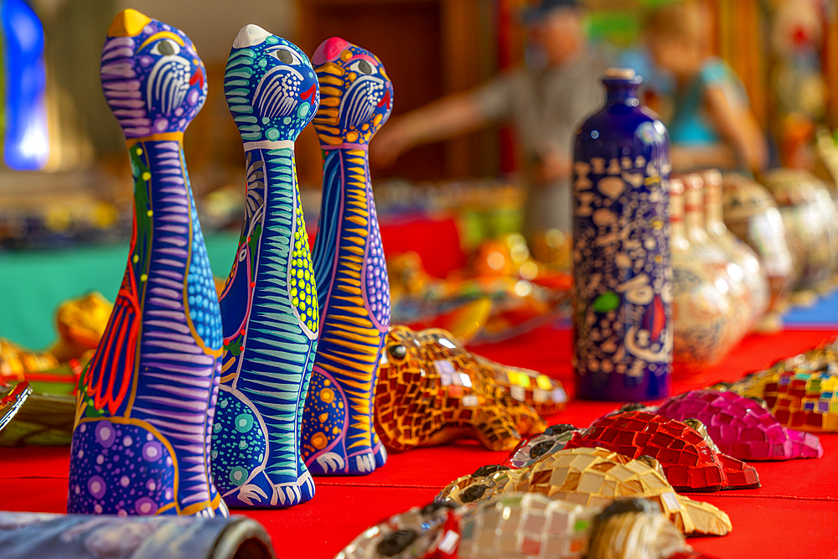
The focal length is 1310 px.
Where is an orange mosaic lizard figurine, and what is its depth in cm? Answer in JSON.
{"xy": [455, 395], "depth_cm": 92.7}
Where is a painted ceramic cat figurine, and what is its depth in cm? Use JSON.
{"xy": [151, 302], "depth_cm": 69.4}
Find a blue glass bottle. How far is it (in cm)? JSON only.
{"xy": [621, 250], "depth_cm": 106.4}
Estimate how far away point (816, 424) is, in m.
0.946
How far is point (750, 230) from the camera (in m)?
1.371
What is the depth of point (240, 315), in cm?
76.2
